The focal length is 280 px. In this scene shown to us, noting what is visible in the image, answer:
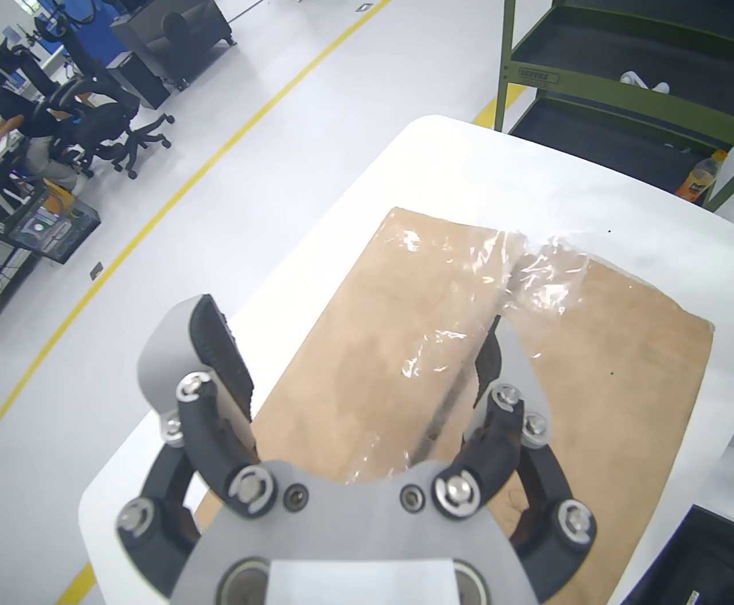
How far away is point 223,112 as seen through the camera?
207.7 cm

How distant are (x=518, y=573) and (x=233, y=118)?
2.611 metres

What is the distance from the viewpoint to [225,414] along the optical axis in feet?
0.253

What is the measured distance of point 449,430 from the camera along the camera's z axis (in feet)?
0.567

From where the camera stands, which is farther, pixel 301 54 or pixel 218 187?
pixel 301 54

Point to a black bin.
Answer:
[692, 554]

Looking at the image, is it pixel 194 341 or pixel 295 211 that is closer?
pixel 194 341

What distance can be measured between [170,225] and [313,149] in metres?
1.041

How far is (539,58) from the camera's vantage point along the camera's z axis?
715 millimetres

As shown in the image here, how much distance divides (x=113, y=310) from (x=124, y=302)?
9.5 cm

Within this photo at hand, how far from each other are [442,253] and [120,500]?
0.613 m

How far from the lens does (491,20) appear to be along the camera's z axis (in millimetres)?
1544

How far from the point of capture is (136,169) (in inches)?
85.95

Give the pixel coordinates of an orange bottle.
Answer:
[695,173]

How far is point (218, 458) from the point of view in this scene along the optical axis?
6.3 centimetres

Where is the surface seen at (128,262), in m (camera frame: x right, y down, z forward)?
(-1.501, -0.276, 1.728)

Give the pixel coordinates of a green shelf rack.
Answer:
(601, 67)

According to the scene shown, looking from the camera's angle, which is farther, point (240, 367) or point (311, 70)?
point (311, 70)

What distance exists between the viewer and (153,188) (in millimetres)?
1974

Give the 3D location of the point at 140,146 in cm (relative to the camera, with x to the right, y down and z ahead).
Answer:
(-191.4, -139.3, 228.3)
